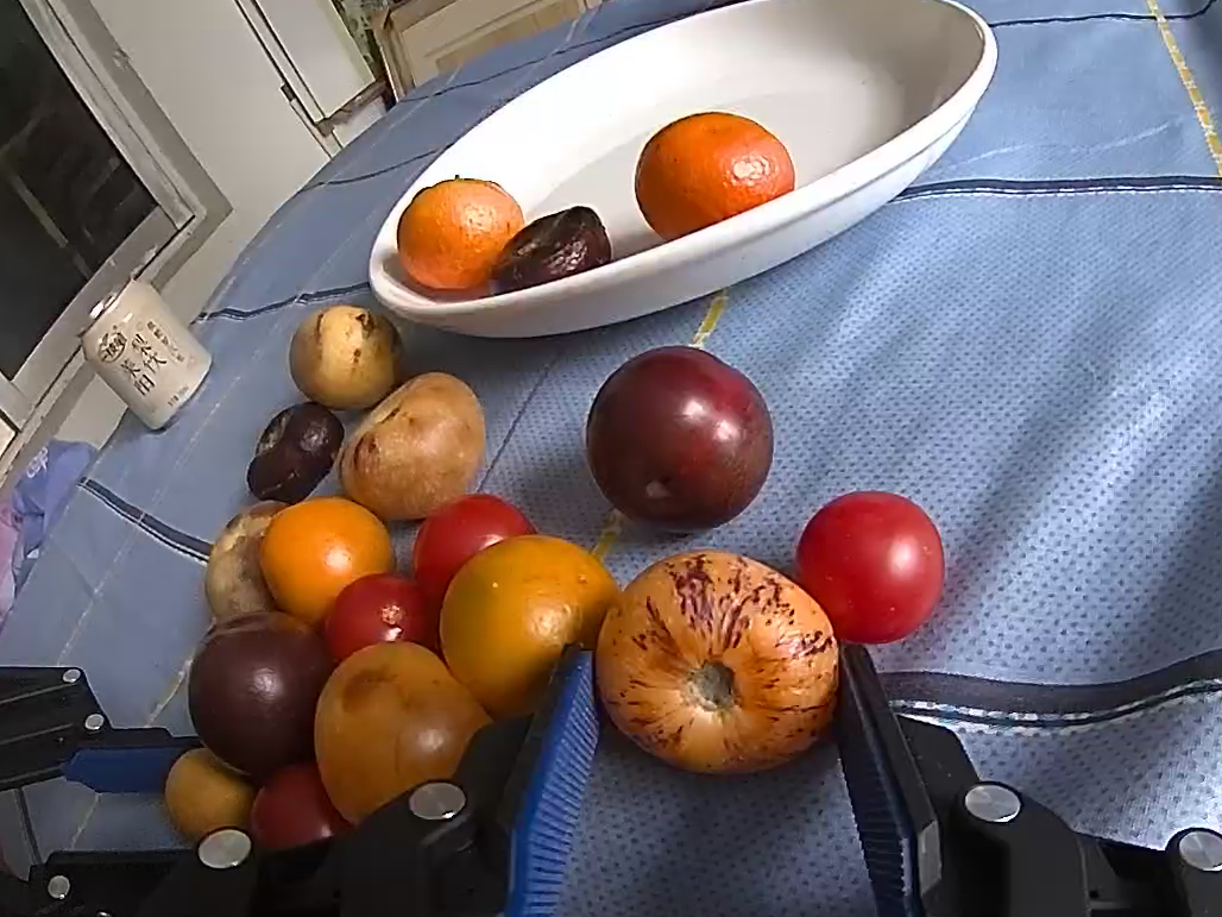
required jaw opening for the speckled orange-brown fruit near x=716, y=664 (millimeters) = 40
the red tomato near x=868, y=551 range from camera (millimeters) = 124
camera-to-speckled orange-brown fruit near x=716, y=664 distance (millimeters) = 113
